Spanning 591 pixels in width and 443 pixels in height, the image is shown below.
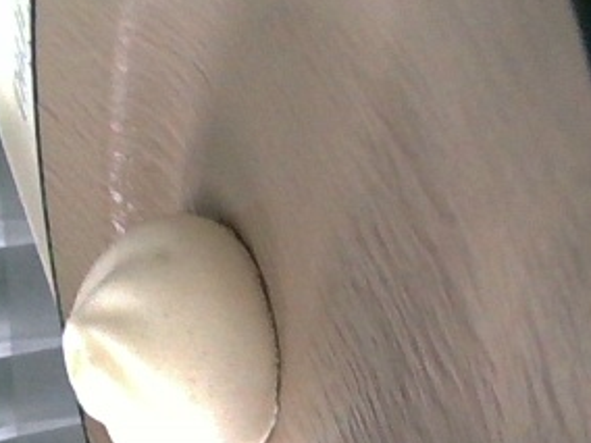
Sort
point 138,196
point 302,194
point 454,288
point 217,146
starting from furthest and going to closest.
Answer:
point 138,196 → point 217,146 → point 302,194 → point 454,288

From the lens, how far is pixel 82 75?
0.21 metres

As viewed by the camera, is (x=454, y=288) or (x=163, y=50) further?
(x=163, y=50)

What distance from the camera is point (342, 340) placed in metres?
0.15

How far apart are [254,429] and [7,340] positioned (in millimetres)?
699

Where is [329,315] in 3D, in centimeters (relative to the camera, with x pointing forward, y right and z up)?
(15.1, 0.6, -1.7)

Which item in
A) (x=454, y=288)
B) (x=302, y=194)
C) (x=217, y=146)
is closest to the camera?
(x=454, y=288)

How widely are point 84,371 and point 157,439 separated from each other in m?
0.02

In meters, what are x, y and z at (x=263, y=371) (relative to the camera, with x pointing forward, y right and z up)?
(0.164, -0.006, -0.030)

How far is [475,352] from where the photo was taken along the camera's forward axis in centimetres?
11.2

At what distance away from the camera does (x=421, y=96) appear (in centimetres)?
11.5

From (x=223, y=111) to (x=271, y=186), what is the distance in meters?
0.02

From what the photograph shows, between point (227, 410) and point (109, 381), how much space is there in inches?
0.95

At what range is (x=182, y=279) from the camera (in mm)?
162

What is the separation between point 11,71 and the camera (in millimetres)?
536

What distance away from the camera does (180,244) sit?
0.548 ft

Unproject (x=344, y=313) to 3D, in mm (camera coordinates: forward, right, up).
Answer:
(146, 9, -16)

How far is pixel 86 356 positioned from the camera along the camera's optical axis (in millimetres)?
166

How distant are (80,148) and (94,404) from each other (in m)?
0.08

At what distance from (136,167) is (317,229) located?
0.08 metres

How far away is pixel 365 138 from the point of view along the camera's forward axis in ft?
0.44

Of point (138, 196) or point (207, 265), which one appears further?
point (138, 196)

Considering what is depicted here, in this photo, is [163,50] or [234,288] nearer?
[234,288]
